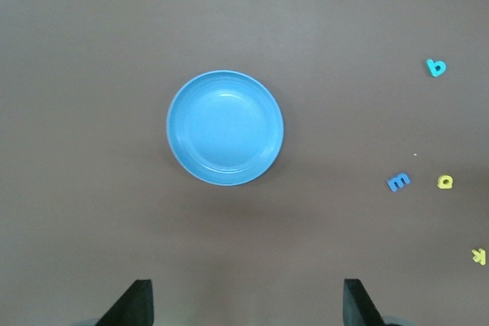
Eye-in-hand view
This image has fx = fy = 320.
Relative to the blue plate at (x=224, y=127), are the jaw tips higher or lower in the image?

lower

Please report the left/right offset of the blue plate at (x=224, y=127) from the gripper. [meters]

0.069 meters left

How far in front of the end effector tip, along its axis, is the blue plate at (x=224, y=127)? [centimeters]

41.2 centimeters

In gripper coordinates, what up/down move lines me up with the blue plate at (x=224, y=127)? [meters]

0.091 meters up

